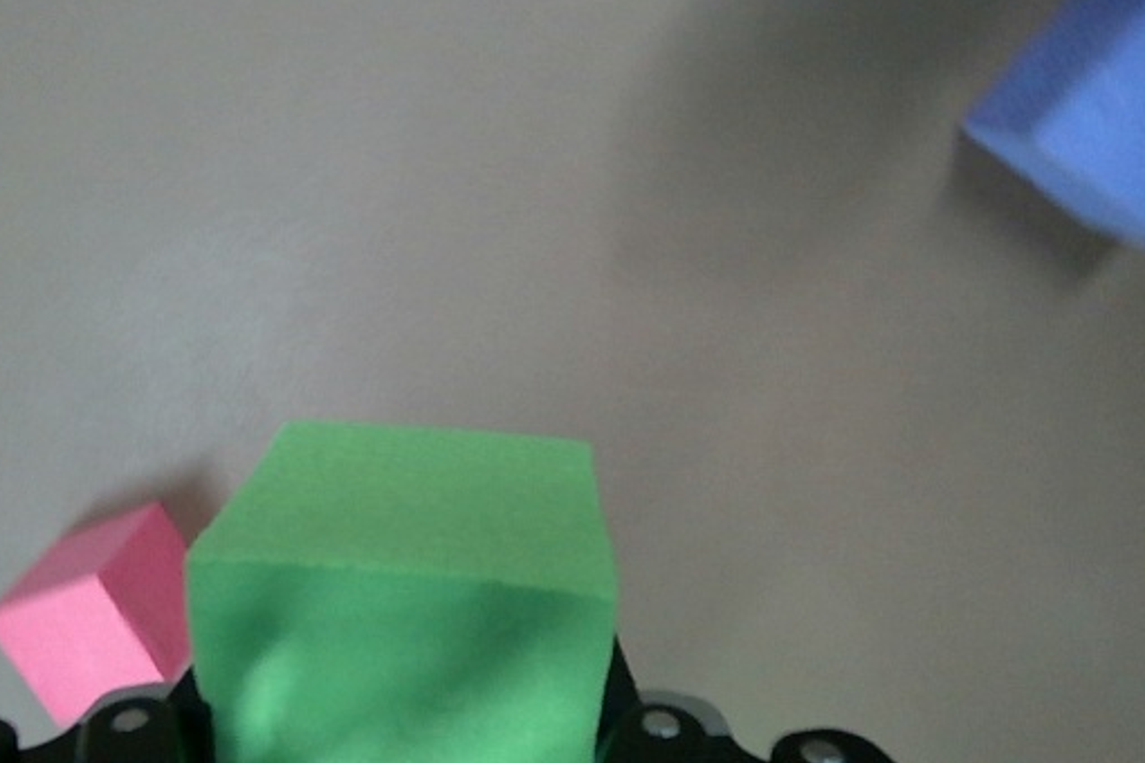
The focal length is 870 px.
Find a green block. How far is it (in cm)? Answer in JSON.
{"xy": [402, 589], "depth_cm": 11.8}
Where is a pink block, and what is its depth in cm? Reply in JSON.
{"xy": [88, 624], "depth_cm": 35.1}
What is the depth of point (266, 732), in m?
0.123
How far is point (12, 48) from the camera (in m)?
0.332
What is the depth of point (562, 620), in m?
0.117
